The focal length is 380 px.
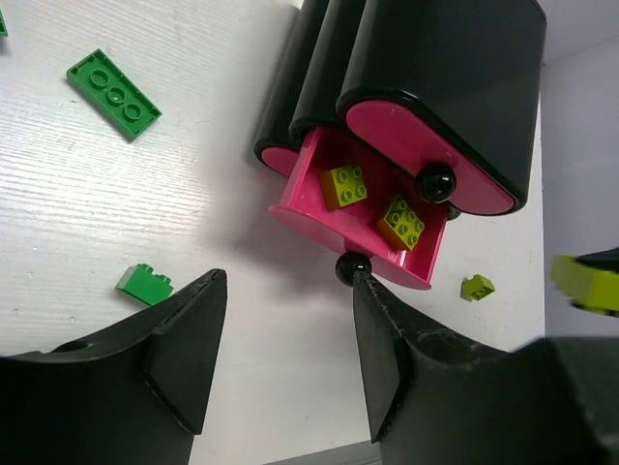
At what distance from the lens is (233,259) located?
0.354 metres

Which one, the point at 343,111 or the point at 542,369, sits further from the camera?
the point at 343,111

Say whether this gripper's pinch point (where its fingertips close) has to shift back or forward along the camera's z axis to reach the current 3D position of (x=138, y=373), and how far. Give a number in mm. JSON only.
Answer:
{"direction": "back", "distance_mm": 78}

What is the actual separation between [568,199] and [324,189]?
0.675 m

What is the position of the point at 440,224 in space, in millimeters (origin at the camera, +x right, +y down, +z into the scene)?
(135, -12, 371)

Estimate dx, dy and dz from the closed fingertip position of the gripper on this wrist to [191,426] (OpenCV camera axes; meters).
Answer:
(-0.025, 0.035, -0.046)

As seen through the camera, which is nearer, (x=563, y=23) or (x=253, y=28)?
(x=253, y=28)

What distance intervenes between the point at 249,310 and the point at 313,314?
0.077 meters

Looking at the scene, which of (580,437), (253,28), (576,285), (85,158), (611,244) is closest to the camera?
(580,437)

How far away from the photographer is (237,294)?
354mm

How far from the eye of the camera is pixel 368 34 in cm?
24.9

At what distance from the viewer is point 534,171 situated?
2.401ft

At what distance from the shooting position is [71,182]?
11.08 inches

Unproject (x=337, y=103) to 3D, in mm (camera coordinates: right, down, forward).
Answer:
(24, -90, 257)

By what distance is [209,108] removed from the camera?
35.0 centimetres

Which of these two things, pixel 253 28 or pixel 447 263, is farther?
pixel 447 263

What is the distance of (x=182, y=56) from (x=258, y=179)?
0.129 meters

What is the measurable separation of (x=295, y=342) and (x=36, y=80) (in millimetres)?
311

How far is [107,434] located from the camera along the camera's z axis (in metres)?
0.064

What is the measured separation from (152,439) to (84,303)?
0.242 m

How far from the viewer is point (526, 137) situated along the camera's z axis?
1.020 feet

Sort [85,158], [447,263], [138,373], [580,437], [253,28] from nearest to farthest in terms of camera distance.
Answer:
[580,437] → [138,373] → [85,158] → [253,28] → [447,263]

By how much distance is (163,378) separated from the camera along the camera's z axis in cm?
8.4

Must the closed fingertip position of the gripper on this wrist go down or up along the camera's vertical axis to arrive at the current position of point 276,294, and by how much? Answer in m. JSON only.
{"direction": "down", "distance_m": 0.041}

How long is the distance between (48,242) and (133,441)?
251mm

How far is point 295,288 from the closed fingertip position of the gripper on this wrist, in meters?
0.245

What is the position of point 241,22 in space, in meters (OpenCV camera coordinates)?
(-0.061, -0.212, 0.376)
